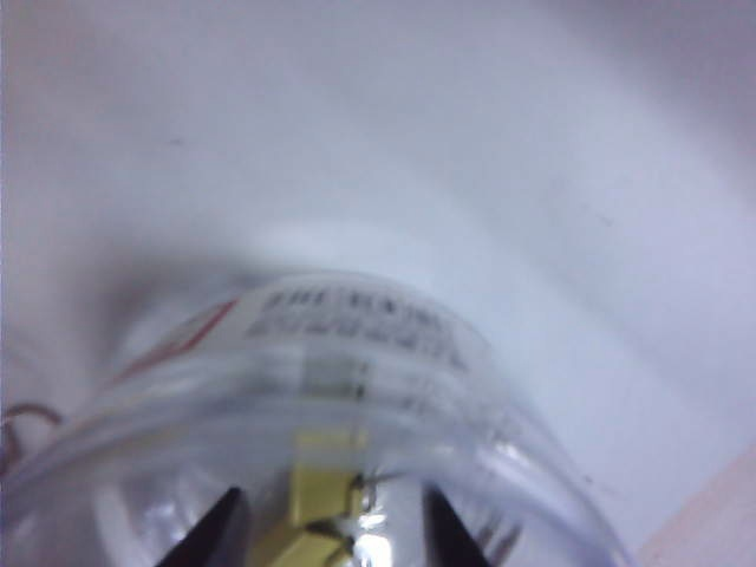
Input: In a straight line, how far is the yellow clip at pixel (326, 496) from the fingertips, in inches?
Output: Roughly 1.2 in.
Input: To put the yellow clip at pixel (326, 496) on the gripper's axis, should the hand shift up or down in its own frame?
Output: Down.
